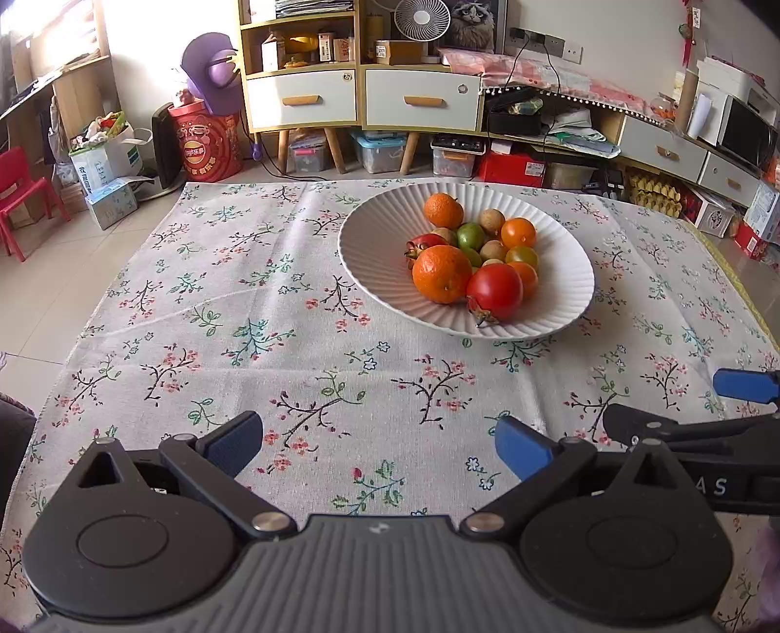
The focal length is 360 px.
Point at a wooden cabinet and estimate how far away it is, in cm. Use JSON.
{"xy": [360, 92], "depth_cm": 95.8}
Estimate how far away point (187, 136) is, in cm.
106.3
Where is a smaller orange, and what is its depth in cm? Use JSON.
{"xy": [442, 210], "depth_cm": 30.1}
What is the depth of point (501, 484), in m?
0.192
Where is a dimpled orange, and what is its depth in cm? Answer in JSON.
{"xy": [441, 273], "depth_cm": 23.7}
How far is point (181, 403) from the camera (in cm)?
22.7
